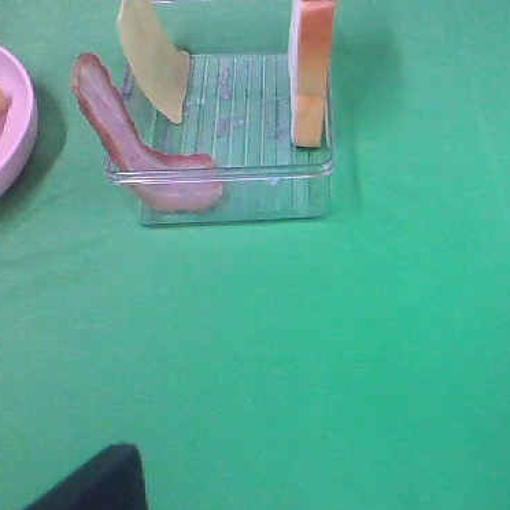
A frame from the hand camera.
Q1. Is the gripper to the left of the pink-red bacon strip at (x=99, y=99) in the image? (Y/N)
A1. N

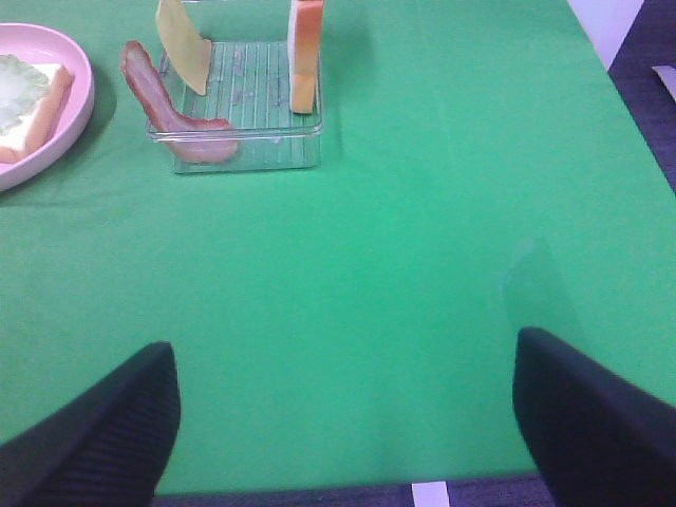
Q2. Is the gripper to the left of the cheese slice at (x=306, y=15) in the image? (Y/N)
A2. N

